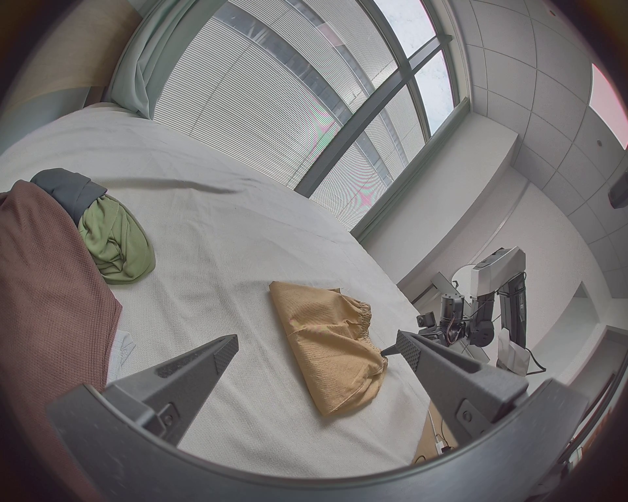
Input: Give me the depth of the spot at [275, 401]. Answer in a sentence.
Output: I'd estimate 16.7cm.
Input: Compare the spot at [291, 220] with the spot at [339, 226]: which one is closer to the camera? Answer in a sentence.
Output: The spot at [291, 220] is the nearer one.
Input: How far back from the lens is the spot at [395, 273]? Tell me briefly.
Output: About 195.8cm from the camera.
